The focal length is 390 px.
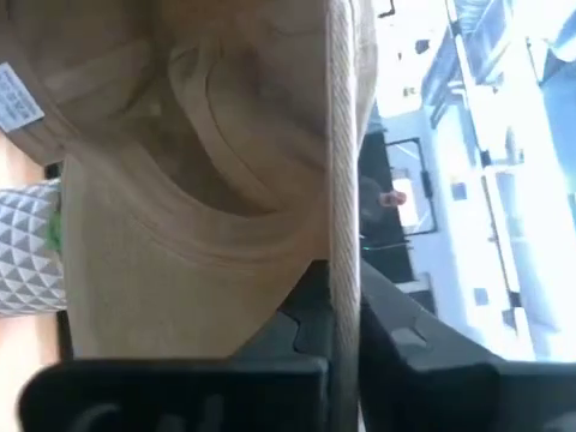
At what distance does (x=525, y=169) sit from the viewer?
3.202m

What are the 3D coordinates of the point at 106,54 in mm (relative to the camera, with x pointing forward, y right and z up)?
(176, -81, 72)

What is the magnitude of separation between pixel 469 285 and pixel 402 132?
61.82 inches

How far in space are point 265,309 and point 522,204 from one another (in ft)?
12.364

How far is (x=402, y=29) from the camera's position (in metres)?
3.746

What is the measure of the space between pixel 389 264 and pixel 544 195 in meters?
1.406

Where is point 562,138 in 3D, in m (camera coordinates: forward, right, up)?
(2.791, 1.998, 0.564)

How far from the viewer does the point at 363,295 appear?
81 mm

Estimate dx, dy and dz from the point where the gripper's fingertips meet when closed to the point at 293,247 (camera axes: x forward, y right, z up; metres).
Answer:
(0.030, -0.011, 0.007)

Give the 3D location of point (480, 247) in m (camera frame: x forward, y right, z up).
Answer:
(3.549, 1.768, -0.291)

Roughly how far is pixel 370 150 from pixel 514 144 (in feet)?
4.060

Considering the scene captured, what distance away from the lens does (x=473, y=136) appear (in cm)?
355.2

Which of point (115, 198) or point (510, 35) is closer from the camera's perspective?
point (115, 198)

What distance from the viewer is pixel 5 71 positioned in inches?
6.73

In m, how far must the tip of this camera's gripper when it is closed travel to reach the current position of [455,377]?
0.068

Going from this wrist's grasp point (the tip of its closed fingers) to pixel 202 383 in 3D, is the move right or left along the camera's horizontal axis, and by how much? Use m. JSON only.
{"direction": "left", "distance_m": 0.020}

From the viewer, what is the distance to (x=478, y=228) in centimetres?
355.4

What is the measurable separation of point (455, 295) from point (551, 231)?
100.6cm

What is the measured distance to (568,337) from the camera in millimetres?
3137

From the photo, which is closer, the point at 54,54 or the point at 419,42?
the point at 54,54

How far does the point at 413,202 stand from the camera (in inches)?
146.54

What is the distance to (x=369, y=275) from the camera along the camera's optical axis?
91mm

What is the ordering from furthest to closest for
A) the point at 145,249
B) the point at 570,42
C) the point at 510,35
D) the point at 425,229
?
1. the point at 425,229
2. the point at 510,35
3. the point at 570,42
4. the point at 145,249

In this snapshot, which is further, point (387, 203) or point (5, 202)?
point (387, 203)

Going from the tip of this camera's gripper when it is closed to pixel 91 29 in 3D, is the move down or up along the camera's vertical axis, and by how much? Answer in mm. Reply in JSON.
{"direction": "up", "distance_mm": 101}

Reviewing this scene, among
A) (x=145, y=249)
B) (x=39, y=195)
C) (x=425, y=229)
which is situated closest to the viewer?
(x=145, y=249)

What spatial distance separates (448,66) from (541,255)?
73.95 inches
